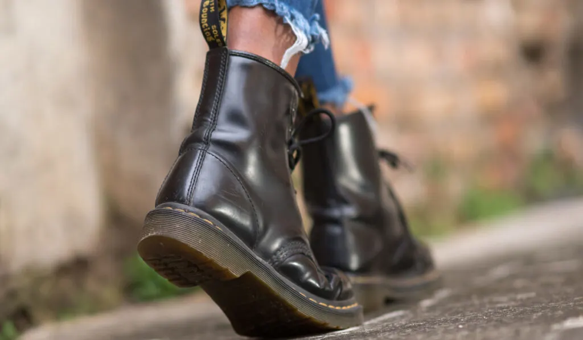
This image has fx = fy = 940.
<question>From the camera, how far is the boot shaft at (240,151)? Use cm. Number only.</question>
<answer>85</answer>
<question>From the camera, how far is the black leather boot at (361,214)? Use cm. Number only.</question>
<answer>103</answer>
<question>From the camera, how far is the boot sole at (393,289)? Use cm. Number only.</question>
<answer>108</answer>
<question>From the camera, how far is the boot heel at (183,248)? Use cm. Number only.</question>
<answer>77</answer>
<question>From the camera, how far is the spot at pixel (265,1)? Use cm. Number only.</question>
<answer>86</answer>
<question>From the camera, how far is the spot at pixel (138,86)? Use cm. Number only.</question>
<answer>144</answer>
